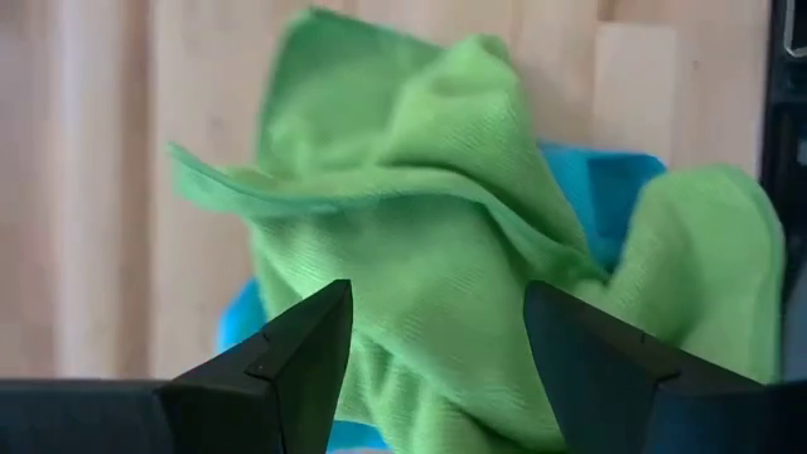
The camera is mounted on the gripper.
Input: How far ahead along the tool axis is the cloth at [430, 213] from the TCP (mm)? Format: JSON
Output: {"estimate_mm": 51}
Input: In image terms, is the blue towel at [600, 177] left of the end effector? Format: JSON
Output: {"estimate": false}
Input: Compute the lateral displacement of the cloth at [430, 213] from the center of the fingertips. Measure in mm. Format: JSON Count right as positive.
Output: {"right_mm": -1}
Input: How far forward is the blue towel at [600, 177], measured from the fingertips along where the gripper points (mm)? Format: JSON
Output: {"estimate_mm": 87}
